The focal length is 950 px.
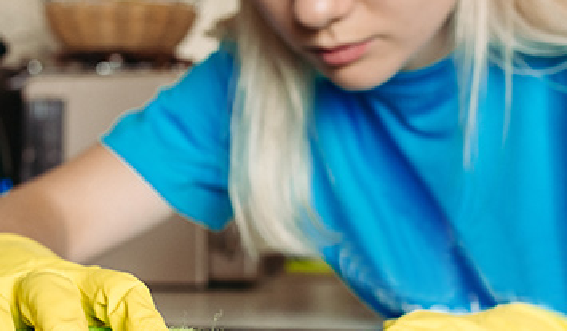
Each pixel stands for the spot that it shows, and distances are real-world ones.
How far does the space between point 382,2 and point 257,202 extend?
12.4 inches

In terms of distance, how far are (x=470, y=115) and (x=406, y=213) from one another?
5.9 inches

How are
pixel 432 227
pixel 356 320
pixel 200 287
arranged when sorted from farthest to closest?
pixel 200 287 > pixel 356 320 > pixel 432 227

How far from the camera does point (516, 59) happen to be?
0.99 metres

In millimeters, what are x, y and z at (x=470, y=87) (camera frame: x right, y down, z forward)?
(191, -80, 1001)

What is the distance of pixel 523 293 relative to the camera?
3.37 ft

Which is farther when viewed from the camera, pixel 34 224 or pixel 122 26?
pixel 122 26

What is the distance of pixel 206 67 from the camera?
119cm

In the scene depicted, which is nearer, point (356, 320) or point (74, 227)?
point (74, 227)

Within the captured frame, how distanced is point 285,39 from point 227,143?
201 millimetres

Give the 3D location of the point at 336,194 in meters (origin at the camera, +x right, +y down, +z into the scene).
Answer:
(0.06, 0.03, 1.12)

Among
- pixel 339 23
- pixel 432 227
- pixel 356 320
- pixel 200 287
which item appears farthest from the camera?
pixel 200 287

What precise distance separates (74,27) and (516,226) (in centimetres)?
94

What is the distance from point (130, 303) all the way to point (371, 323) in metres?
0.71

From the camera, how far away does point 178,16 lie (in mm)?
1735

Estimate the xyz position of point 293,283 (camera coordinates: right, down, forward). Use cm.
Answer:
(2, 23, 181)

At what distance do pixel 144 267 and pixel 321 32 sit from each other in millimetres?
804

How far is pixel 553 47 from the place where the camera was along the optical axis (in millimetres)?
947

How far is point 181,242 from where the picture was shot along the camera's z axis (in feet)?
5.20

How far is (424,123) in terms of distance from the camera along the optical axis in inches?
41.4

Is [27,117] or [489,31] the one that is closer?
[489,31]

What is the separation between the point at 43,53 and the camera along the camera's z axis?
1.85m

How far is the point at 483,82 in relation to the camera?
1001 mm
